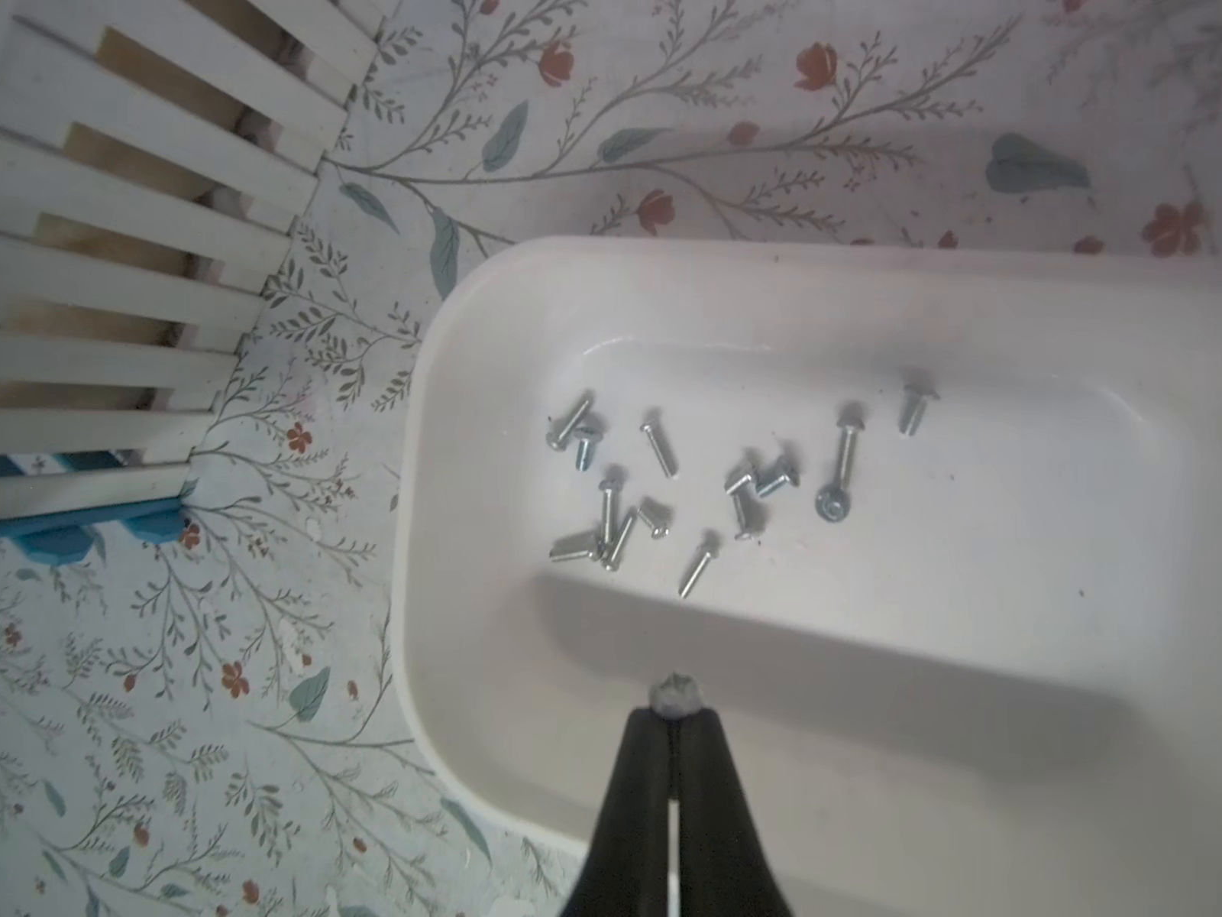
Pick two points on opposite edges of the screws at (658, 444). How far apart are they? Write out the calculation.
True span ≈ 2.3 cm
Edges: (646, 420), (675, 475)
Span in pixels = √((675 - 646)² + (475 - 420)²) = 62 px
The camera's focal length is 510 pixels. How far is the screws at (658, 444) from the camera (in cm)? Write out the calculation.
Distance from the camera = focal length × true span / span in pixels = 510 × 2.3 / 62 = 18.9 cm
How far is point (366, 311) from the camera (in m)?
0.248
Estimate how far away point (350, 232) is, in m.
0.249
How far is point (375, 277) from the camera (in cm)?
24.6
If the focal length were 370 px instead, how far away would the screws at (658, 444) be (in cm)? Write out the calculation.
Distance from the camera = focal length × true span / span in pixels = 370 × 2.3 / 62 = 13.7 cm
